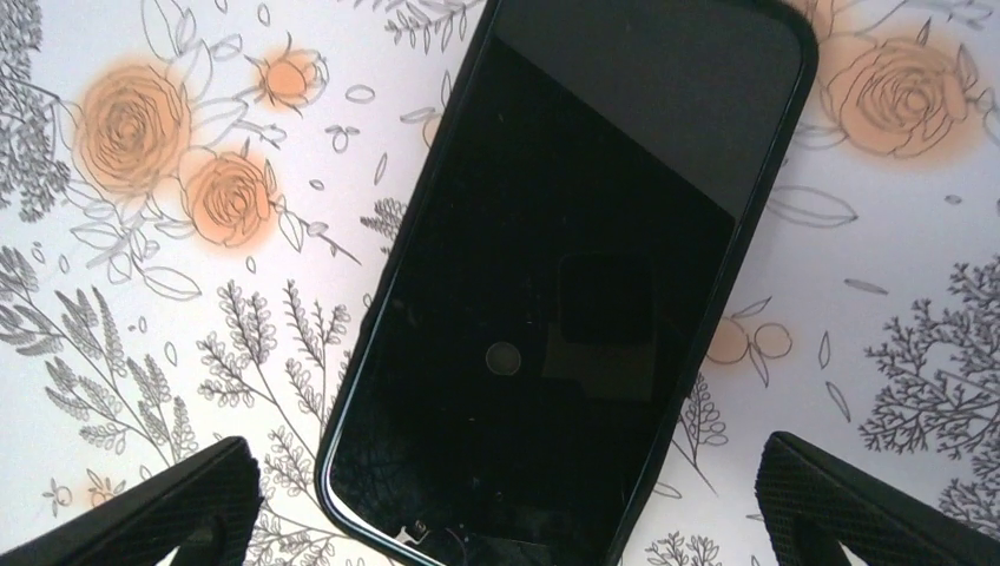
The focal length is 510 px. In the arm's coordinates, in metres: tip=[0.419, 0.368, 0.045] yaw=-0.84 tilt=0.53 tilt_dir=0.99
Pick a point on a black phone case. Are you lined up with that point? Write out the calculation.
Black phone case: at (810, 59)
Where the gripper would land: (529, 438)
Offset right in the picture: about 0.065 m
Offset up in the picture: about 0.084 m
Picture right, in the arm's axes = (cos(yaw), sin(yaw)) = (cos(-0.84), sin(-0.84)) = (0.667, -0.745)
Picture up, in the arm's axes = (-sin(yaw), cos(yaw)) = (0.745, 0.667)
Move = offset right * picture right + offset up * picture up = 0.065 * (0.667, -0.745) + 0.084 * (0.745, 0.667) = (0.106, 0.008) m
New position = tip + move = (0.419, 0.368) + (0.106, 0.008) = (0.525, 0.376) m
Length of the move = sqrt(0.106^2 + 0.008^2) = 0.106 m
Lined up (within 0.02 m)? 0.106 >= 0.02, so no
